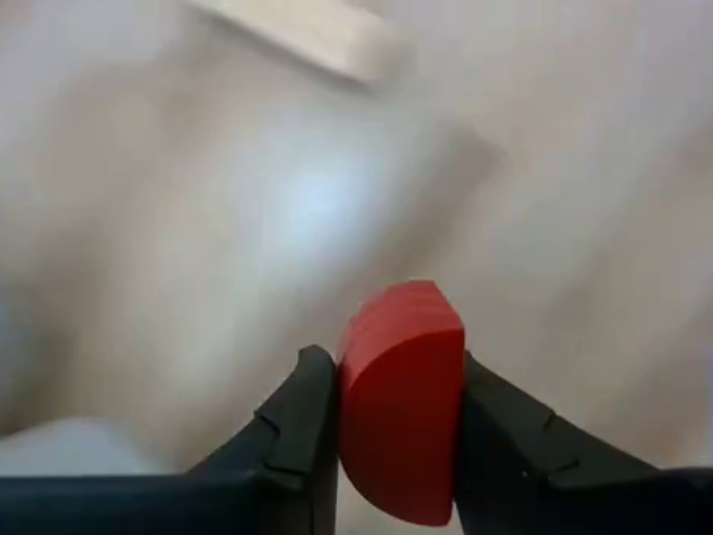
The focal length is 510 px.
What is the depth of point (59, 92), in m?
0.205
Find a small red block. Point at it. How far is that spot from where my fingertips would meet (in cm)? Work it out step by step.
Where the fingertips would meet: at (385, 376), depth ≈ 11.0 cm
Small red block: at (400, 400), depth ≈ 8.4 cm
Ahead = object depth - fingertip depth = 8.4 - 11.0 = -2.6 cm
Right of the fingertips ≈ 0.0 cm
Down from the fingertips ≈ 0.0 cm
Straight-line distance = √(ahead² + right² + down²) = √((-2.6)² + 0.0² + 0.0²) = 2.6 cm
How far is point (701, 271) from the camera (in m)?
0.196
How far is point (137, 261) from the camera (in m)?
0.209
